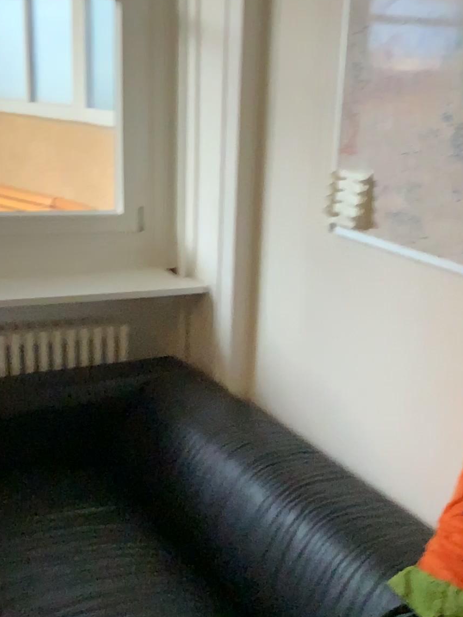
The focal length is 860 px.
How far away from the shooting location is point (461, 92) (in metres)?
1.73

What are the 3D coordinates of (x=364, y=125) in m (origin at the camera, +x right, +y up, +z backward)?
(0.32, 0.44, -2.07)

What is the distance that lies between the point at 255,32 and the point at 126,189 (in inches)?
49.6

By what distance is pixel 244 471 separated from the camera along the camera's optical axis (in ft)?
7.11

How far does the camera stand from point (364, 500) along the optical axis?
6.40 feet

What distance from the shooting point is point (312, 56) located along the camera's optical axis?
7.52ft

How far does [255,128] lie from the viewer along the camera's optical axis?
8.32 feet

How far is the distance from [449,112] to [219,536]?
1.18m

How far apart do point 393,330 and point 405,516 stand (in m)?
0.44

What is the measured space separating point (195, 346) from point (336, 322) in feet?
3.26

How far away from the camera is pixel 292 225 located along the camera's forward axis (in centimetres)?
246

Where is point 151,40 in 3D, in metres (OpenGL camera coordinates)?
(-0.31, 1.03, -3.39)

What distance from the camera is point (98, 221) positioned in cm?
312

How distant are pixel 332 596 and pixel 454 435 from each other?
17.3 inches

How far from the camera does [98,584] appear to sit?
1.99 metres

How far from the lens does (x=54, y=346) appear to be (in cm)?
292

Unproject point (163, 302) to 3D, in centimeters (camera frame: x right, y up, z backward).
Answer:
(-24, 2, -310)
